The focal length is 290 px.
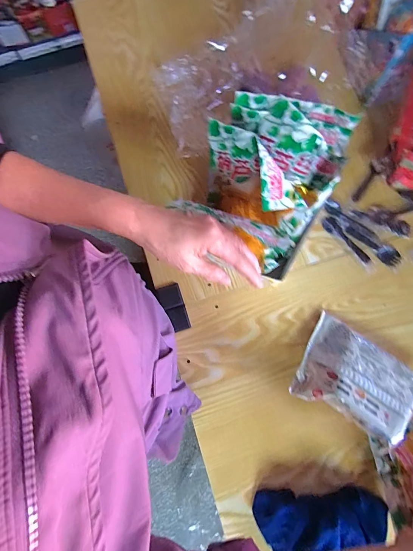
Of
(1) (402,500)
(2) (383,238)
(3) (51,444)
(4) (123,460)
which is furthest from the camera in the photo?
(2) (383,238)

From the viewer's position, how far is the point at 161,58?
2.044 ft

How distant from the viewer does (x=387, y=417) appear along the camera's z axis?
0.426m

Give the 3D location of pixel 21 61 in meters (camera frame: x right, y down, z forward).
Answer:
(-0.969, -1.124, 1.536)

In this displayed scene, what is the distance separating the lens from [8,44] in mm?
1458

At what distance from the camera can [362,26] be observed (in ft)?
1.721

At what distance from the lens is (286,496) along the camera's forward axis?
1.461 ft

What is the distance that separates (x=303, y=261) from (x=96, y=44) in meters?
0.637

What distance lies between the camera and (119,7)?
67.3 centimetres

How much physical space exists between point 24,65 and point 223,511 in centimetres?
208.9

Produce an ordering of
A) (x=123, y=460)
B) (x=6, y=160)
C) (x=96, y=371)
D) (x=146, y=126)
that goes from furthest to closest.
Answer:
(x=146, y=126)
(x=6, y=160)
(x=123, y=460)
(x=96, y=371)

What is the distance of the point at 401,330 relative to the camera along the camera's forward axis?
506 mm

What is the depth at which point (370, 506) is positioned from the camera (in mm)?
439

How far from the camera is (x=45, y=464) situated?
0.128m

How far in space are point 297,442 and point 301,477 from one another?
0.161 ft

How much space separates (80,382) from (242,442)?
409mm

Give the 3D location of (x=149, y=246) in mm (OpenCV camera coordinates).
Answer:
(-61, -31, 314)

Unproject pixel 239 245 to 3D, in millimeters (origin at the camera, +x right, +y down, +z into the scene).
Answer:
(38, -35, 339)

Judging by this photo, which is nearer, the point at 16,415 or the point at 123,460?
the point at 16,415

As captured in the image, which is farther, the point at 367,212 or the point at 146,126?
the point at 146,126

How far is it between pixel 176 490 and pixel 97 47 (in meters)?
1.477

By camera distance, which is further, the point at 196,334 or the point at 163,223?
the point at 196,334

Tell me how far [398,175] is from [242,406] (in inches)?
18.82
